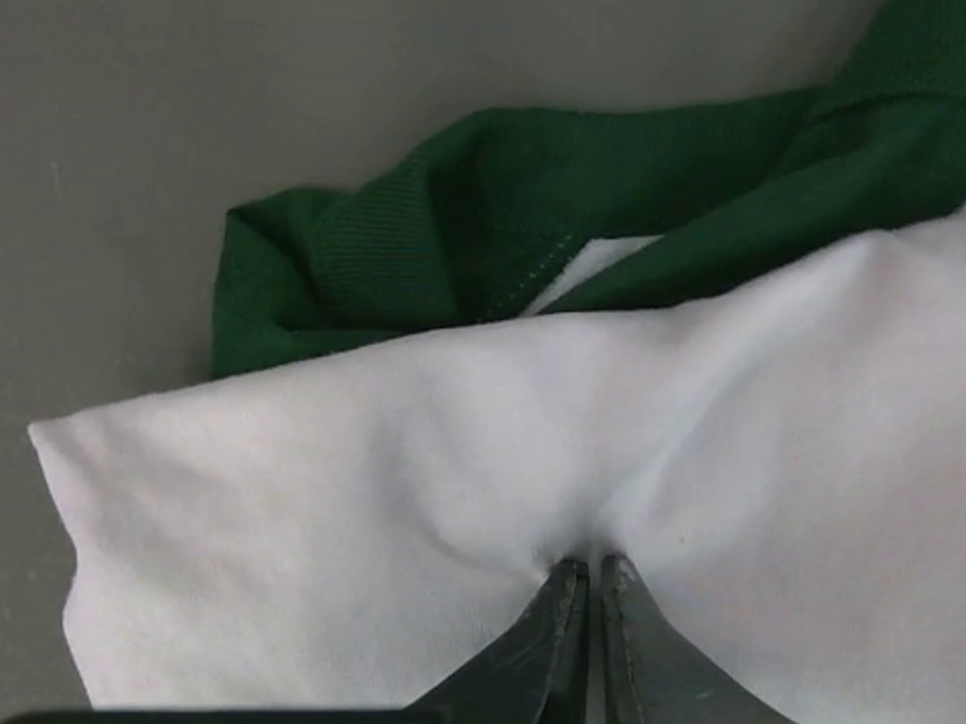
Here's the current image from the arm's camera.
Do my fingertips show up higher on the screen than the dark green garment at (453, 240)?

No.

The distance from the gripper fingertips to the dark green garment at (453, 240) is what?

The gap is 0.07 m.

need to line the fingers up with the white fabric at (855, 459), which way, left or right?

Easy: right.

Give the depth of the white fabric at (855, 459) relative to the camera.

0.13 m or so.

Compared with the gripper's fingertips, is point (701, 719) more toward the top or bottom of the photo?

Point (701, 719) is nearer the bottom of the photo than the gripper's fingertips.

